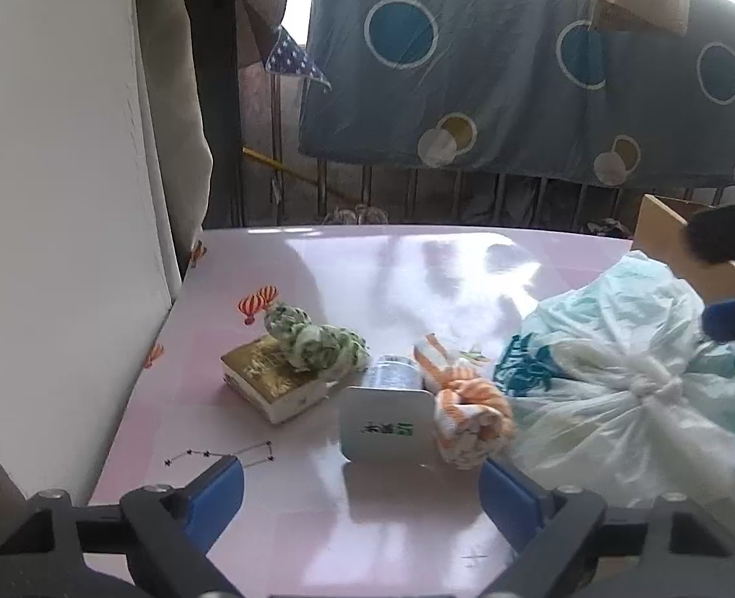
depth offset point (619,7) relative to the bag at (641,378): 52.0 centimetres
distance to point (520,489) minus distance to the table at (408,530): -17.8 centimetres
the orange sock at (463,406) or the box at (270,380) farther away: the box
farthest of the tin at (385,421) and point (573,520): the tin at (385,421)
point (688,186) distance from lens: 139.9 centimetres
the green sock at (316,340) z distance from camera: 35.8 centimetres
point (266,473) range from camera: 31.6 centimetres
